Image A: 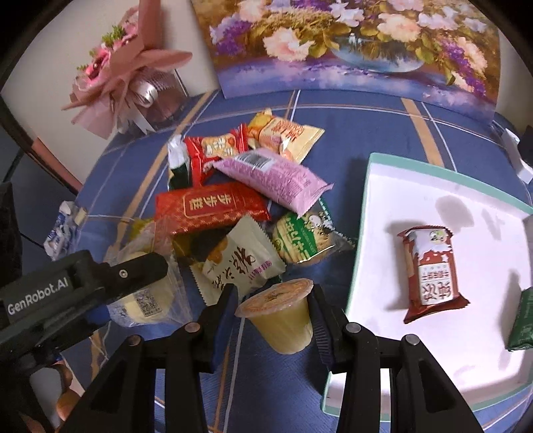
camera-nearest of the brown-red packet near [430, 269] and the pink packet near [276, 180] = the brown-red packet
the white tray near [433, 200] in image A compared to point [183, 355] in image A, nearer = point [183, 355] in image A
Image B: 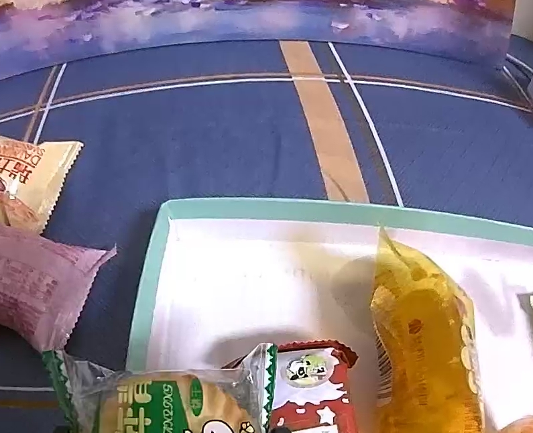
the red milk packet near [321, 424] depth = 14 centimeters
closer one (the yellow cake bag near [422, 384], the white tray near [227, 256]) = the yellow cake bag
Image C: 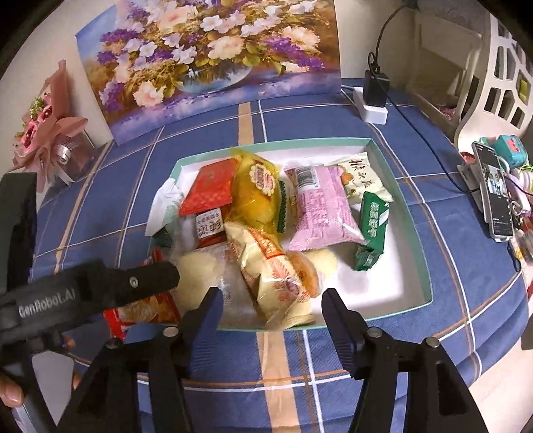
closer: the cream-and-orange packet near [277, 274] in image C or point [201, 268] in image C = the cream-and-orange packet near [277, 274] in image C
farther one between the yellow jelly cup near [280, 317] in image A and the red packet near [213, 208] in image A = the red packet
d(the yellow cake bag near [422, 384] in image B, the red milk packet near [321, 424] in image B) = 4 centimeters
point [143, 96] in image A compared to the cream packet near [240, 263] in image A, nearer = the cream packet near [240, 263] in image A
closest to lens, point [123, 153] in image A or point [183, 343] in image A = point [183, 343] in image A
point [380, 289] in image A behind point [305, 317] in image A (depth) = 5 centimeters
